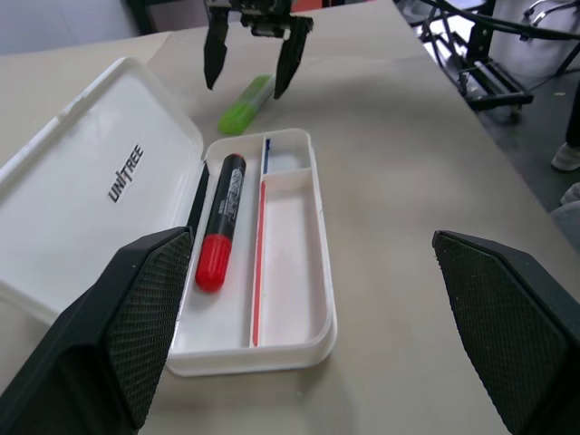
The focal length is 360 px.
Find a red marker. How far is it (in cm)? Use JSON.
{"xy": [216, 248], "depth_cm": 18.8}
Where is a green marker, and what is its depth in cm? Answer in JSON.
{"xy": [240, 113], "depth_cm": 31.2}
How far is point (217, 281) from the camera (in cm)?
18.0
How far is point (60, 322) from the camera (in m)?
0.060
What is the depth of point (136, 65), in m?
0.218
